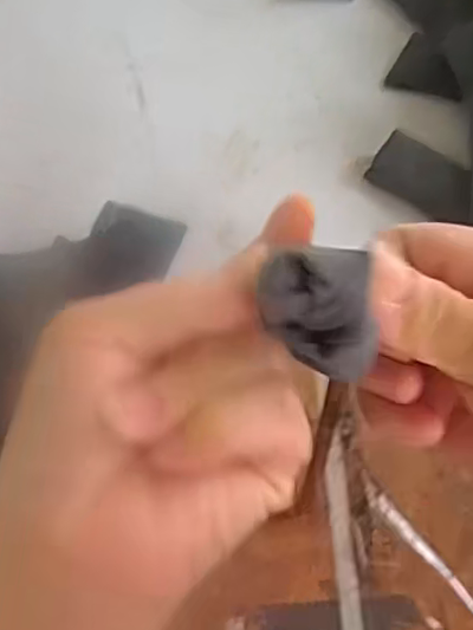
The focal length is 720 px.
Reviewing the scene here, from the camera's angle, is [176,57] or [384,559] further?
[176,57]

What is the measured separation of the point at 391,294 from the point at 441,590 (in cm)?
22.7

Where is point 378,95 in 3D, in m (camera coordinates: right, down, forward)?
(0.096, -0.148, 0.489)

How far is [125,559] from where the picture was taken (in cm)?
16.4

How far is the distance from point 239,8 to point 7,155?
0.641 ft

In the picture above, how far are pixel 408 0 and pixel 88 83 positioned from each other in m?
0.233

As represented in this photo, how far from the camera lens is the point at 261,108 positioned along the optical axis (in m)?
0.483

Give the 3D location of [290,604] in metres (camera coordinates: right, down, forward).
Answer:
(0.027, 0.143, 0.349)

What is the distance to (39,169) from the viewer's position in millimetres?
466

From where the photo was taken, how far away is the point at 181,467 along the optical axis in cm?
17.2

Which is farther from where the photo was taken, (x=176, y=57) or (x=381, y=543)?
(x=176, y=57)

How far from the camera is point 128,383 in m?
0.172

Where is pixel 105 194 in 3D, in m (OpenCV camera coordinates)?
(-0.082, -0.076, 0.455)

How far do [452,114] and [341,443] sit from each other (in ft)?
0.773

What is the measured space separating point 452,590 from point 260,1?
1.341 feet

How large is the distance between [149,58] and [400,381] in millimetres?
367

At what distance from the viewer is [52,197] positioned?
454mm

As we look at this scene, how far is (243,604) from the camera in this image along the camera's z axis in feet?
1.140

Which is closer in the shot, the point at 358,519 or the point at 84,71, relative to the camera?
the point at 358,519

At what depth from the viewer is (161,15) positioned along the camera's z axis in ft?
1.700

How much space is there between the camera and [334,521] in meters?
0.364
